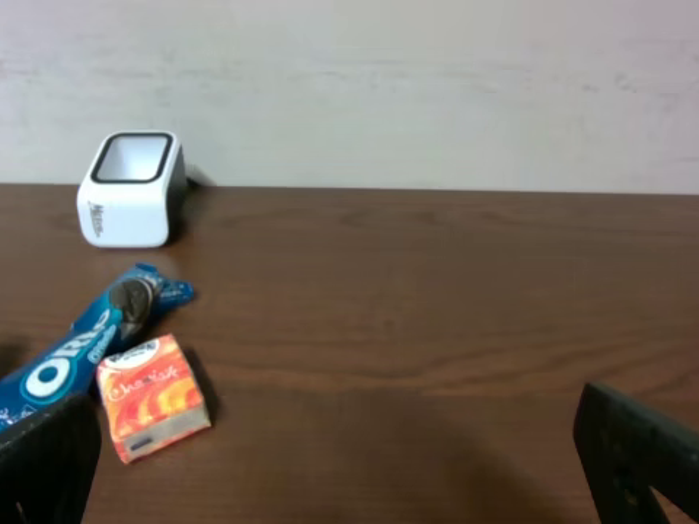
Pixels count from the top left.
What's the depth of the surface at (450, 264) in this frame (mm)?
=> 459 mm.
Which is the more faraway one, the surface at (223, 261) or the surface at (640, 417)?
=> The surface at (223, 261).
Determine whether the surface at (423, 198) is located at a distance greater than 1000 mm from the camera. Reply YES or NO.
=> NO.
